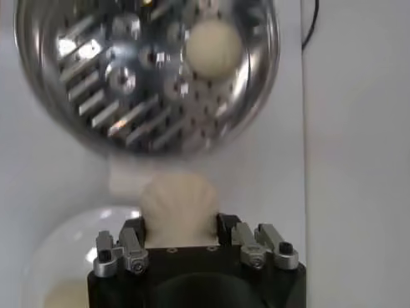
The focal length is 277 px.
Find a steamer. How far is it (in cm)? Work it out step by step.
Location: (100, 109)
Edges: (28, 79), (273, 79)
Size in the image = 273 - 28 = 245 px
Actual size ~ 28.8 cm
Distance from the camera = focal length * actual size / size in the image = 277 * 28.8 / 245 = 32.6 cm
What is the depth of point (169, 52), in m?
0.36
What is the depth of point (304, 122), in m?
0.57
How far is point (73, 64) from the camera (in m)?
0.35
